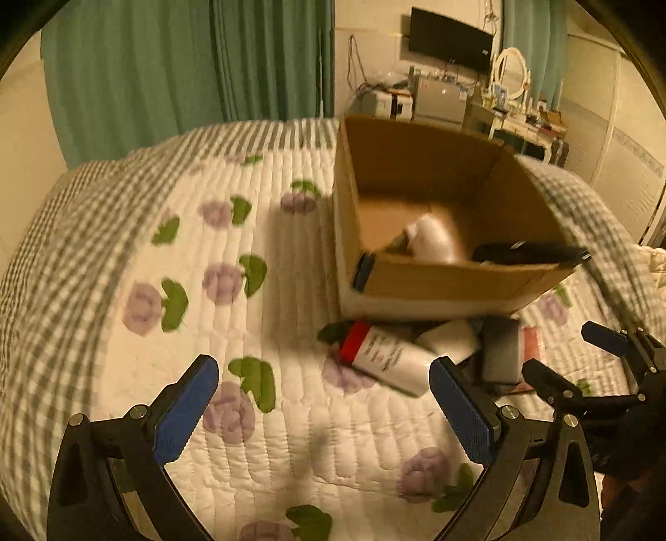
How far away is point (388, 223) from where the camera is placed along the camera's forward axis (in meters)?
0.29

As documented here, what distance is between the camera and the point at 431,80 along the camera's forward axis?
1.18 metres

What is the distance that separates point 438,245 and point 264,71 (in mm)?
2122

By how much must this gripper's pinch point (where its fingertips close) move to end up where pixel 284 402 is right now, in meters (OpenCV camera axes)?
(-0.027, 0.046, 0.032)

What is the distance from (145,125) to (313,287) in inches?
49.52

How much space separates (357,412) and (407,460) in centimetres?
5.4

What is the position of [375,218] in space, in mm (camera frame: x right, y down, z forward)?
(61, -78, 290)

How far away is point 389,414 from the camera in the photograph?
168 millimetres

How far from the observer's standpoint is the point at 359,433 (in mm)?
158

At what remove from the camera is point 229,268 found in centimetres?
23.6

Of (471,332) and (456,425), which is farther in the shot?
(471,332)

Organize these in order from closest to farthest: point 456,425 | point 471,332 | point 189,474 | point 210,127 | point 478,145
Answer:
point 456,425, point 189,474, point 471,332, point 478,145, point 210,127

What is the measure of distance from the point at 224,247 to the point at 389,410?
0.22m

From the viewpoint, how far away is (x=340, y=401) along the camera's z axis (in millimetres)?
171

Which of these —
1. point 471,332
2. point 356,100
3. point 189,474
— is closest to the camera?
point 189,474

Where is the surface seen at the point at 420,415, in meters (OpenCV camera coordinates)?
(0.074, 0.100, 0.168)

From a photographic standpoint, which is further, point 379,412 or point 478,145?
point 478,145

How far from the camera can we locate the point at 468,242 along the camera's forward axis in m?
0.28

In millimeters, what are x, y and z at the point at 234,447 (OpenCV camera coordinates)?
(-61, 110, 142)

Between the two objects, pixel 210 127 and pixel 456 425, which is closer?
pixel 456 425

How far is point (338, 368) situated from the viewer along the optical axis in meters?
0.19

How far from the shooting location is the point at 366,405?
0.17 meters

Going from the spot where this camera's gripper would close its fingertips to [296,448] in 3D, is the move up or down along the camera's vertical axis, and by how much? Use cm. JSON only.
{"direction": "down", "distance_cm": 7.5}

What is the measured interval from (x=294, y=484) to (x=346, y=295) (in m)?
0.14

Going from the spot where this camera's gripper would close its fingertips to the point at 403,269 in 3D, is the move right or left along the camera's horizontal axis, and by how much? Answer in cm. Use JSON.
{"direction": "right", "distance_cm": 4.6}

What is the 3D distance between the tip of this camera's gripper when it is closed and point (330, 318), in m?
0.09
